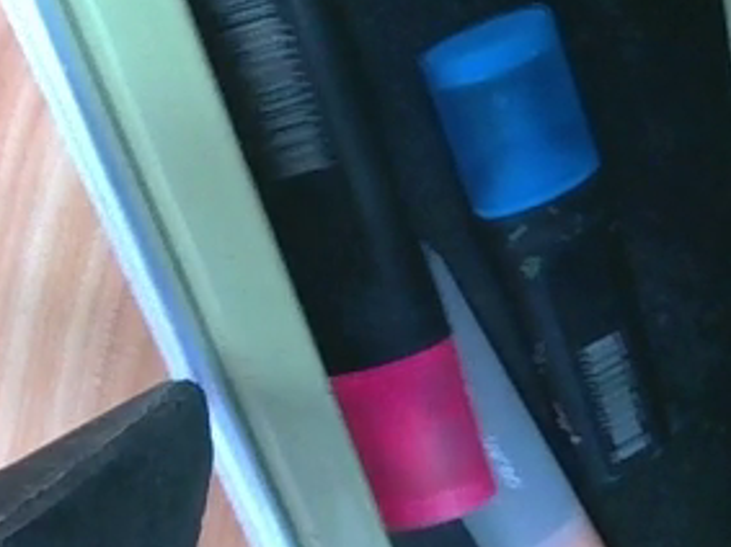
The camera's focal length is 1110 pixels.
Sorting the pink-capped black marker seen at <269, 24> and the blue-capped marker seen at <497, 68> by pixel x in descending order, which comes first, the pink-capped black marker seen at <269, 24> or the blue-capped marker seen at <497, 68>?

the blue-capped marker

To make the pink-capped black marker seen at <269, 24> bump the blue-capped marker seen at <497, 68> by a sideways shove, should the shove go leftward or rightward, as the camera sees it?

rightward

